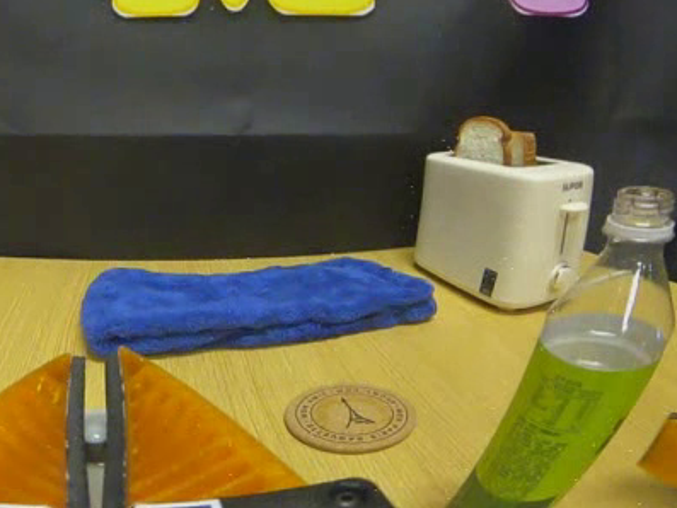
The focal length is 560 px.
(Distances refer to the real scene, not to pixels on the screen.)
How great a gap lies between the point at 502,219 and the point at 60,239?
19.39 inches

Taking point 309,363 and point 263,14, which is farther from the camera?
point 263,14

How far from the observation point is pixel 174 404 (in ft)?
0.408

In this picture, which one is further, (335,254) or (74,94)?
(335,254)

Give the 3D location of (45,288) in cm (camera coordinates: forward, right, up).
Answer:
(50.8, -29.7, -5.1)

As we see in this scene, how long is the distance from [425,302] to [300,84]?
1.048 ft

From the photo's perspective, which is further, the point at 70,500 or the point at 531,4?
the point at 531,4

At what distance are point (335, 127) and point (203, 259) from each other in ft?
0.789

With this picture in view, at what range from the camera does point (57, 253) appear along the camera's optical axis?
1.941ft

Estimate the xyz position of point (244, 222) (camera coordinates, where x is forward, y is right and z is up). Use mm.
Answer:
(652, -113, 44)

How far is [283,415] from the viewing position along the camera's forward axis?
1.174 ft

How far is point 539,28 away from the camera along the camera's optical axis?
693 millimetres

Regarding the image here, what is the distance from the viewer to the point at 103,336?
1.262 feet

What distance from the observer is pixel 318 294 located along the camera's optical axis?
0.496m

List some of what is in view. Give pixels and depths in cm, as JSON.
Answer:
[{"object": "white toaster", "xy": [503, 225], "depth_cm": 51.4}, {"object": "folded blue cloth", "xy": [258, 302], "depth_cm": 45.8}]

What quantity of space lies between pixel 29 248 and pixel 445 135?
1.805ft

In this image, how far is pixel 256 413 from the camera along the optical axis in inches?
14.06

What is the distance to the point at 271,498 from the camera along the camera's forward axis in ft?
0.282
